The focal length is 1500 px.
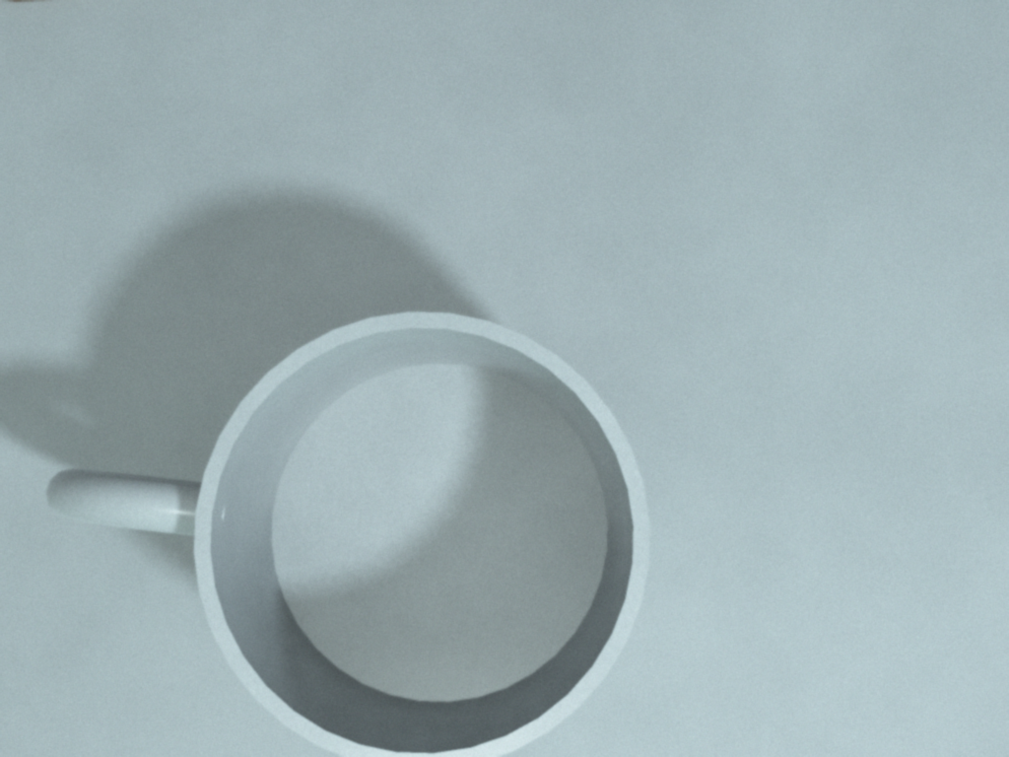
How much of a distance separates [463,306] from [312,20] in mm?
78

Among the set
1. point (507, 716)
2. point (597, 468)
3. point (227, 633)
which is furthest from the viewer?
point (597, 468)

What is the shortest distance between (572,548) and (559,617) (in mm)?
16

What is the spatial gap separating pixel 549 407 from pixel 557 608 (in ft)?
0.15

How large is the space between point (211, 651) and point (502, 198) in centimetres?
12.5

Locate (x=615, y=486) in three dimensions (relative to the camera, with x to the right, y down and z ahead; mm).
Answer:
(22, 22, 302)

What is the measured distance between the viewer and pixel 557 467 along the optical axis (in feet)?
1.13

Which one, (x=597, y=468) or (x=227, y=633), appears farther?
(x=597, y=468)

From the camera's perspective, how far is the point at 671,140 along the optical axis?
355 millimetres

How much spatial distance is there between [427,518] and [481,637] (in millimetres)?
30

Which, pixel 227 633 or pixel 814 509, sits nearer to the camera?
pixel 227 633

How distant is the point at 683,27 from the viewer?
0.36 meters

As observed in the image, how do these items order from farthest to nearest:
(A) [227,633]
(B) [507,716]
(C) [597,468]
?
(C) [597,468], (B) [507,716], (A) [227,633]

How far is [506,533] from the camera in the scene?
1.128 ft

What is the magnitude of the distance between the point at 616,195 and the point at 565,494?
0.07 meters

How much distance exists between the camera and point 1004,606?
346 mm

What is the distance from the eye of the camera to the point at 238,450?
0.28 meters

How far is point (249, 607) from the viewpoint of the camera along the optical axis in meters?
0.30

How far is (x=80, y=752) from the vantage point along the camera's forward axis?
344mm

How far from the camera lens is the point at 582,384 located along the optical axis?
27.5 cm

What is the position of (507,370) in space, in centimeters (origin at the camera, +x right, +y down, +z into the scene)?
(0.1, -0.2, 32.5)

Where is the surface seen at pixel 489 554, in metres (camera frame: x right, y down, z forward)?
(-0.004, 0.040, 0.343)

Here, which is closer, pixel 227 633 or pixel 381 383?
pixel 227 633
